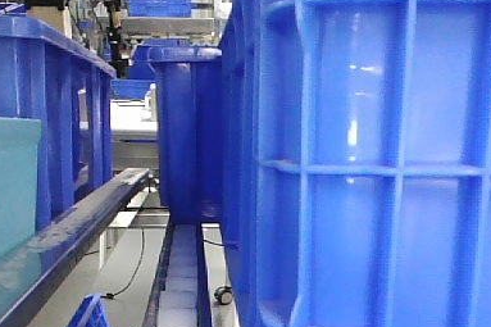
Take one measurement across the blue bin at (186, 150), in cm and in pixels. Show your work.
True span ≈ 17.1 cm
Opposite edges: (185, 48), (187, 222)
Span in the image = √((187 - 185)² + (222 - 48)²) = 174 px
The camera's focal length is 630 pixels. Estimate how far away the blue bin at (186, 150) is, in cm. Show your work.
Distance from the camera = focal length × true span / span in the image = 630 × 17.1 / 174 = 61.9 cm
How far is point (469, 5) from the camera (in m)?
0.20
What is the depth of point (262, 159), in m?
0.23
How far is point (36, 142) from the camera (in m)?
0.46
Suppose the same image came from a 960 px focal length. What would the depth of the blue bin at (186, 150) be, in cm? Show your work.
Distance from the camera = focal length × true span / span in the image = 960 × 17.1 / 174 = 94.3 cm
